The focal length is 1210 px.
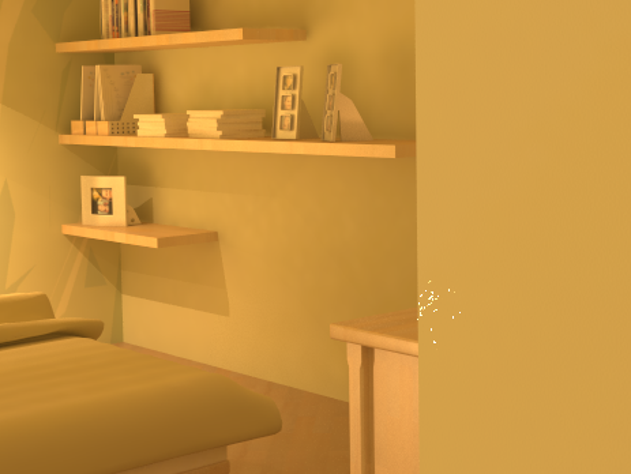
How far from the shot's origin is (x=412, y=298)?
4.19 metres

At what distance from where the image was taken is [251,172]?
15.7ft

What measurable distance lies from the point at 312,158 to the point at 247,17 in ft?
2.17

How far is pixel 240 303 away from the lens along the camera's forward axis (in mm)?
4921

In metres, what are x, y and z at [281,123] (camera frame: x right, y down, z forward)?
(-0.12, -0.41, 4.36)

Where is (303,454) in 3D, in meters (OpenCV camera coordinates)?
(-0.04, 0.69, 3.86)

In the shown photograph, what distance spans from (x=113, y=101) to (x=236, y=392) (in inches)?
92.9

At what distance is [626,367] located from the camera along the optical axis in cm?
117

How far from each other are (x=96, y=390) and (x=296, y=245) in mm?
1742

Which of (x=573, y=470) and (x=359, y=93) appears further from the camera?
(x=359, y=93)

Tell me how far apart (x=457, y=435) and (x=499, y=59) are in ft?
1.36

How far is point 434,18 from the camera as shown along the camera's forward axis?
1.31 meters

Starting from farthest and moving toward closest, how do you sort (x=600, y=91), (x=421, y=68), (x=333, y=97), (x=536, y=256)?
(x=333, y=97), (x=421, y=68), (x=536, y=256), (x=600, y=91)

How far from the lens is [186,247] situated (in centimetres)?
518

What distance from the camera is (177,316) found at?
17.3ft

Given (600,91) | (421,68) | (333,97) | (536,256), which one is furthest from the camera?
(333,97)

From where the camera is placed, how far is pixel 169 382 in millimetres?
3046

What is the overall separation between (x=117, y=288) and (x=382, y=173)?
182 cm

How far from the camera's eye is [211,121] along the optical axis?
4.50 m

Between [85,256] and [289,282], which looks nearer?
[289,282]

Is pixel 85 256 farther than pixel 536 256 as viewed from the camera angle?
Yes

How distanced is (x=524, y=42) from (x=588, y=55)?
8 centimetres

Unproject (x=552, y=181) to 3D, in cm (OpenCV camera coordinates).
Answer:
(24, -6, 121)
